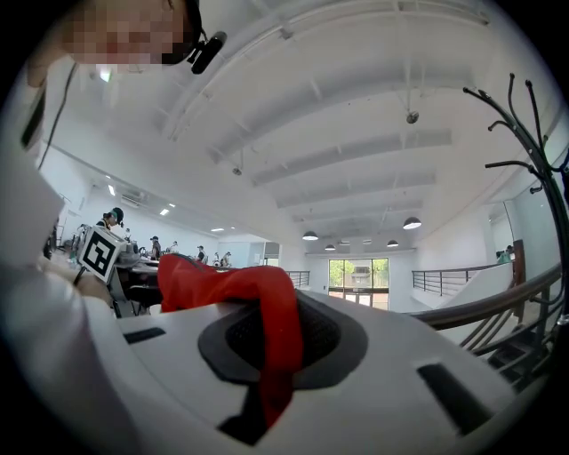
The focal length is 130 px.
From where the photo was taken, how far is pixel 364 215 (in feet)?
15.726

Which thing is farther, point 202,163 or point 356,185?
point 356,185

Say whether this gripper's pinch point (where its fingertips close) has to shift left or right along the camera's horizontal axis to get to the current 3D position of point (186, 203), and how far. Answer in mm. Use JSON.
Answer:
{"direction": "left", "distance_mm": 2306}

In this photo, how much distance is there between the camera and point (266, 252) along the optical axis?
6.268m

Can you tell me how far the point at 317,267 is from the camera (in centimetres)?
789.0

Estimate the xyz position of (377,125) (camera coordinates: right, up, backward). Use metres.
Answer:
(1.833, 1.934, -2.003)

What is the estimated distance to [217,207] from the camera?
11.161 ft

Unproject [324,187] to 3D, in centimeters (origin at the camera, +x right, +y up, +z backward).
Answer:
(129.9, 117.2, -421.4)

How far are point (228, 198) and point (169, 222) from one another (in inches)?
177.28

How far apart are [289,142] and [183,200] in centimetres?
276.9

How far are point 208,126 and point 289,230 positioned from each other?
4.932m

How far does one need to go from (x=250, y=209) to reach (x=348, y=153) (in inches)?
130.59

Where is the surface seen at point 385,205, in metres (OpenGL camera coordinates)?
(3.668, 0.624, -4.226)

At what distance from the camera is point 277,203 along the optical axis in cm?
538.9

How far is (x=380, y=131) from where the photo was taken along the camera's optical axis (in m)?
2.094

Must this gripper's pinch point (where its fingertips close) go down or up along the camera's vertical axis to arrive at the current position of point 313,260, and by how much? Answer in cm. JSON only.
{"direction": "down", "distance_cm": 231.9}

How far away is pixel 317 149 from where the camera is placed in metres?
2.907

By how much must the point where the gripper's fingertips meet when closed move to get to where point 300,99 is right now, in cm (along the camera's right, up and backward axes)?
(25.4, 212.8, -165.7)

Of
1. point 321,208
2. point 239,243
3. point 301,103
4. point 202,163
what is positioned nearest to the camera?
point 301,103

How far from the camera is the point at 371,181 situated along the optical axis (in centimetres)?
356.5

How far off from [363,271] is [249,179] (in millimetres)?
7382

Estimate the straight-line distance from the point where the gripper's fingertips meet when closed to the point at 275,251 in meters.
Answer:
6.250

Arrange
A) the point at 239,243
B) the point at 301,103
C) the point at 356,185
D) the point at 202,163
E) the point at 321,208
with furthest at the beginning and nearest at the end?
the point at 239,243 → the point at 321,208 → the point at 356,185 → the point at 202,163 → the point at 301,103

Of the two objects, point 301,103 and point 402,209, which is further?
point 402,209

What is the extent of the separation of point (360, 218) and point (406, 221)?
7.449 ft

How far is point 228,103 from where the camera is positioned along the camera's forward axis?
70.92 inches

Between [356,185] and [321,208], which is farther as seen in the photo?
[321,208]
